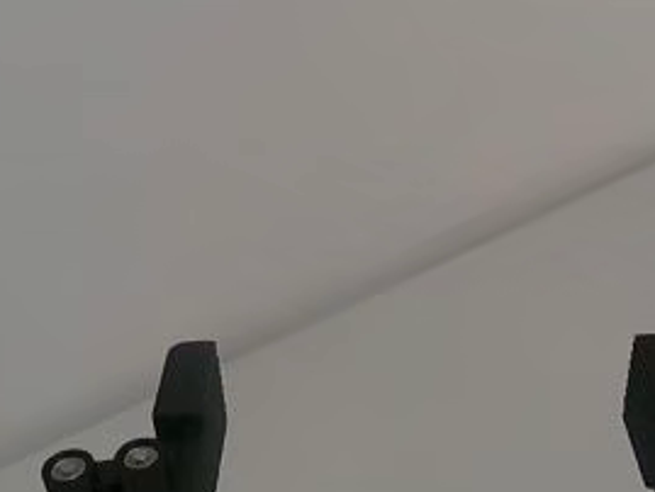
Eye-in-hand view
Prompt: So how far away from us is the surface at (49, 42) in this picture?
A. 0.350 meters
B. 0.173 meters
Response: A. 0.350 meters

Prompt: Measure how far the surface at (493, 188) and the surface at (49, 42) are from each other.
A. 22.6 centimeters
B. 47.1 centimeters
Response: A. 22.6 centimeters

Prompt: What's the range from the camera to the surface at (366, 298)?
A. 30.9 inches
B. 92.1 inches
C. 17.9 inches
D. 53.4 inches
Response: C. 17.9 inches

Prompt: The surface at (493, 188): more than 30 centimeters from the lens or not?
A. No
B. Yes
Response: B. Yes

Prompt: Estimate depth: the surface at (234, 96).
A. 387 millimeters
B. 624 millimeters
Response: A. 387 millimeters

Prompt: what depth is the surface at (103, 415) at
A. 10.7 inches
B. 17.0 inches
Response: B. 17.0 inches

